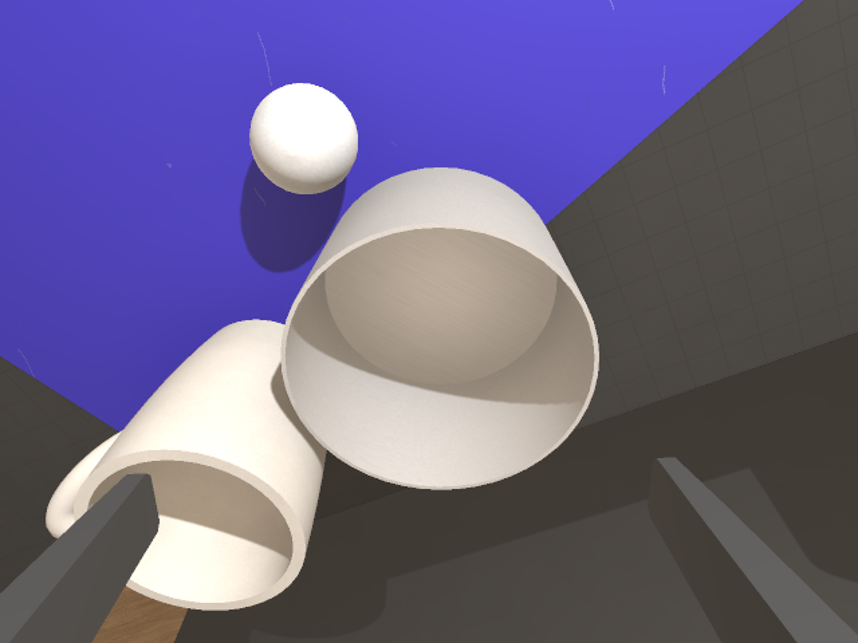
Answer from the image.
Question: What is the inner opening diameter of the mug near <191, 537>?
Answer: About 66 mm.

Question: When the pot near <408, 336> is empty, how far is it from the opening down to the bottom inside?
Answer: About 61 mm.

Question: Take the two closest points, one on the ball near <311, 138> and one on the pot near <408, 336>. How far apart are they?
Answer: About 11 mm.

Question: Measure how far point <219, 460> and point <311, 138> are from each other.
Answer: About 102 mm.

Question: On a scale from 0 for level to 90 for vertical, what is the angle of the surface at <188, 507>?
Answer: About 87 degrees.

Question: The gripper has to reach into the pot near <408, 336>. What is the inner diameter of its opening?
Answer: About 98 mm.

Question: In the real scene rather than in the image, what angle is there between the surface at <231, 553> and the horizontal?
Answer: About 89 degrees.

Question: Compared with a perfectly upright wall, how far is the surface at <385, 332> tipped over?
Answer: About 90 degrees.

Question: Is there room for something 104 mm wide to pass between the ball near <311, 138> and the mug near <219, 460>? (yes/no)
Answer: No.

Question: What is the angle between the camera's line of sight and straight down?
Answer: About 29 degrees.

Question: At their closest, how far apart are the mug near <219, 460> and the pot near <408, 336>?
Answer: About 6 mm.

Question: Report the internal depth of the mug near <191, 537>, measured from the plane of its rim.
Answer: About 88 mm.

